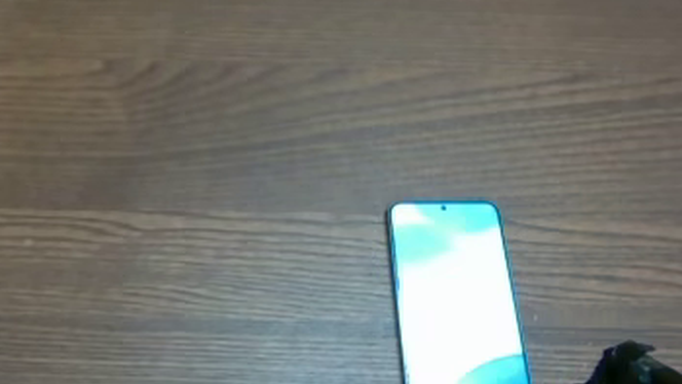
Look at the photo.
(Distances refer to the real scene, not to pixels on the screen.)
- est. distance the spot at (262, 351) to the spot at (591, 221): 9.5 inches
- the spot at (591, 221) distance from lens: 18.2 inches
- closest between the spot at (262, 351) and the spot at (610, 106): the spot at (262, 351)
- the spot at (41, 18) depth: 18.2 inches
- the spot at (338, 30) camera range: 19.5 inches
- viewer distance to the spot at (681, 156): 19.4 inches
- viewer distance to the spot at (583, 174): 18.7 inches
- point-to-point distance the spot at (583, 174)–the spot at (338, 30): 8.2 inches
